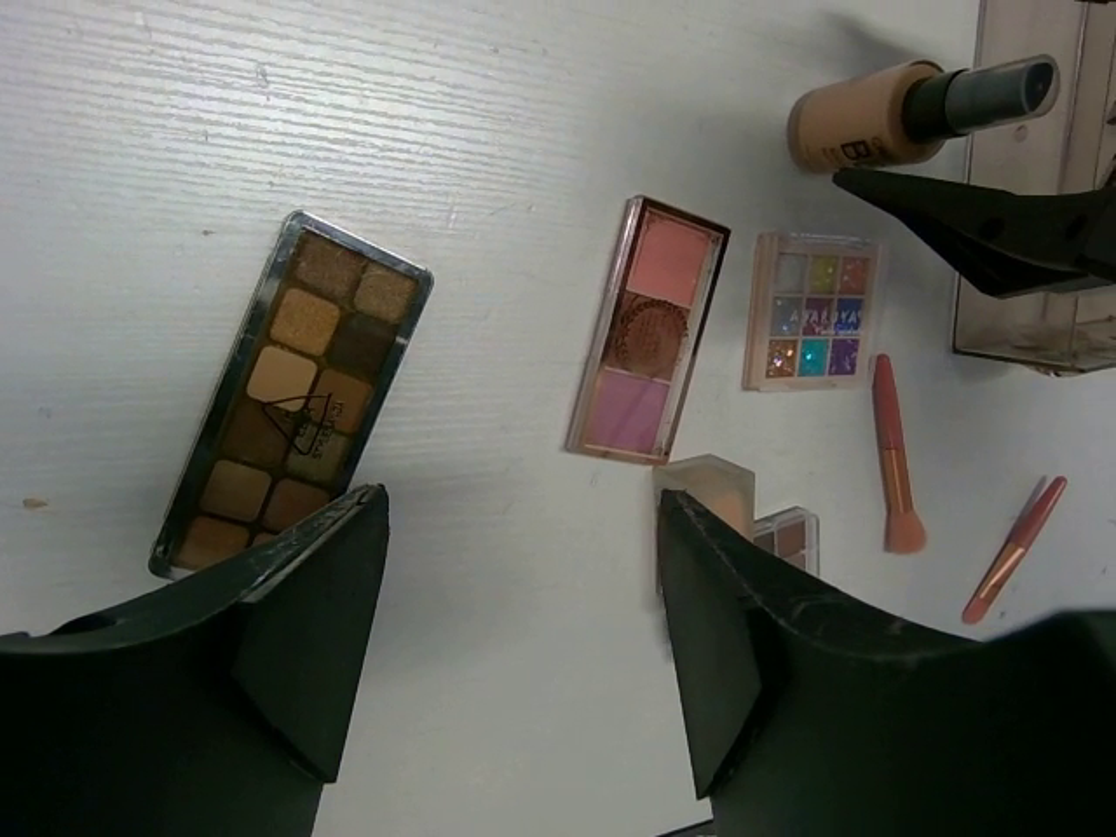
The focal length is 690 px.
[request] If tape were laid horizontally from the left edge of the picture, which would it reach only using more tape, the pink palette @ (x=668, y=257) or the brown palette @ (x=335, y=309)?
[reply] The pink palette.
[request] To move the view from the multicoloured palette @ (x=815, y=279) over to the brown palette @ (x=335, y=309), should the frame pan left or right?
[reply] Left.
